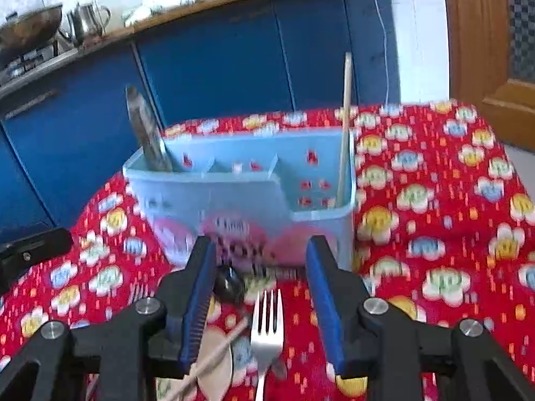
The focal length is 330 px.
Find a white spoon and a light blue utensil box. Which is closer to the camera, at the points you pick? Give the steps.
White spoon: at (215, 384), depth ≈ 18.7 cm
Light blue utensil box: at (259, 195), depth ≈ 22.8 cm
Comparison: 18.7 < 22.8
Closer: white spoon
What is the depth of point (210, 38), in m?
0.85
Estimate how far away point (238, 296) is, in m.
0.25
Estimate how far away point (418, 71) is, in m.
1.46
